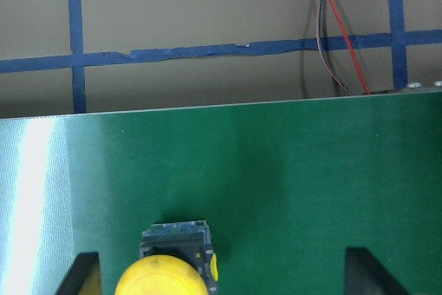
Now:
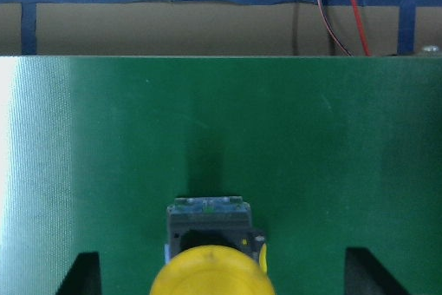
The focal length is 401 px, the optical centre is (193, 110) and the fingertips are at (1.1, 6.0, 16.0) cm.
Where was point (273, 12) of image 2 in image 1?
[282, 60]
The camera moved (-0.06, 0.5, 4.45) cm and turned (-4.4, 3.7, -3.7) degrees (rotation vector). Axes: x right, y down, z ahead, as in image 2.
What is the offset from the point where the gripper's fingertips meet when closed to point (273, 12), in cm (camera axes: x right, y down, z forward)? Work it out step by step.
In image 1: (282, 60)
Lens distortion: small
With the camera's turn undone = (282, 60) rotated by (4.4, -3.7, 3.7) degrees = (260, 34)
Disparity in y = 34 - 12 = 22 px
Pixels from centre = 34 - 110 = -76 px
Depth = (focal length * move down - pixels from centre * move ahead) / disparity = (401 * 0.5 - (-76) * 4.45) / 22 = (200.5 - (-338.2)) / 22 = 538.7 / 22 = 24.5 cm
Right of the camera = (x - centre x) * depth / focal length = (273 - 193) * 24.5 / 401 = 4.9 cm
Down from the camera = (y - centre y) * depth / focal length = (12 - 110) * 24.5 / 401 = -6.0 cm
From the fingertips = (right, down, depth) - fingertips = (4.9, -6.0, 24.5) - (1.1, 6.0, 16.0) = (3.8, -12.0, 8.5) cm
Between the fingers? no
